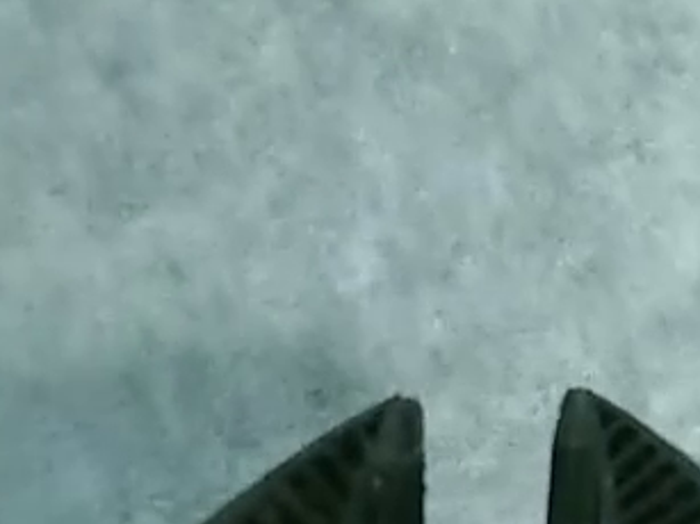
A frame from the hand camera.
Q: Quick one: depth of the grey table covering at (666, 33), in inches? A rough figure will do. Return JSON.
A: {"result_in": 6}
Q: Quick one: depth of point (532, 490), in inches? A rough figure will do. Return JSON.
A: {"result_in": 6}
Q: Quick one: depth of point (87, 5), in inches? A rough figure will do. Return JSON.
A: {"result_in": 6}
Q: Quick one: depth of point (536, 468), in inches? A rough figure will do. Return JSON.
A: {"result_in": 6}
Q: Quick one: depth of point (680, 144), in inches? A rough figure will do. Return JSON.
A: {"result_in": 6}
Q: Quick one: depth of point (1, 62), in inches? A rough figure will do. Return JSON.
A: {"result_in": 6}
